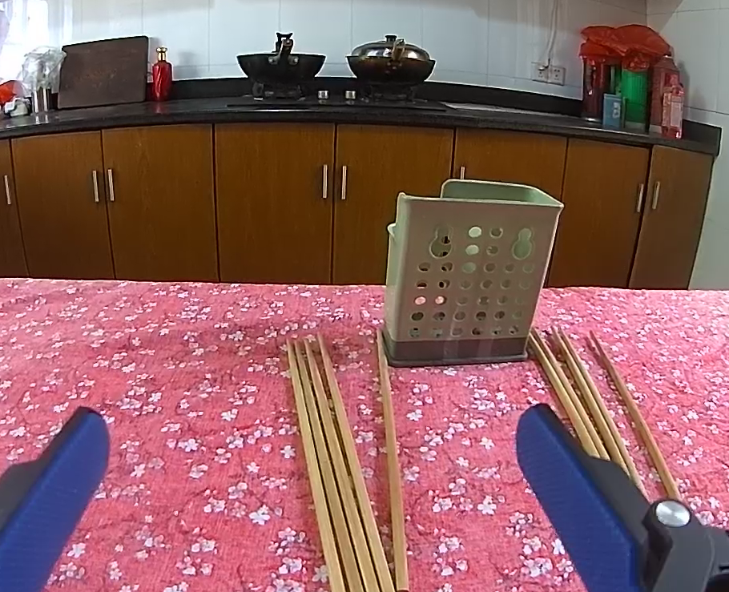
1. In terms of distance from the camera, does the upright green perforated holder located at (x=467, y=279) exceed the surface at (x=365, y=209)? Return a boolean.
False
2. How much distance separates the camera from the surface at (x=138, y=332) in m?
It's roughly 0.403 m from the lens.
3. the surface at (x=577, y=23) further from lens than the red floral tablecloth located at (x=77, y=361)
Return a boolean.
True
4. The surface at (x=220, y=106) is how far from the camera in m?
Around 1.468 m.
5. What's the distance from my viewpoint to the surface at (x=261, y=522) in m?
I'd estimate 0.242 m.
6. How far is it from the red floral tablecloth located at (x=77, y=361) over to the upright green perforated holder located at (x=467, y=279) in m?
Best guess: 0.324 m.
